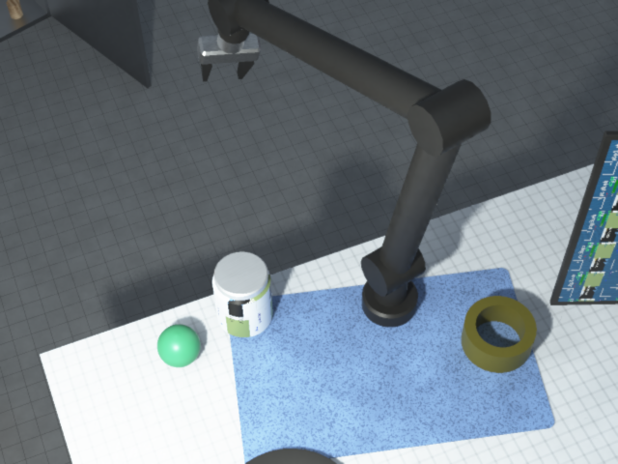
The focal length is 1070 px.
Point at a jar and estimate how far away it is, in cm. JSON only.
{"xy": [242, 294], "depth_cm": 159.9}
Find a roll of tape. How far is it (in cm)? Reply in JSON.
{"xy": [505, 315], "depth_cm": 169.1}
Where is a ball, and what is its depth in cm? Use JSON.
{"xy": [179, 345], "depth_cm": 161.8}
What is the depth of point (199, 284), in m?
2.620
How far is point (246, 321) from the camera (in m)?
1.650
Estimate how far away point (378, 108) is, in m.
2.963
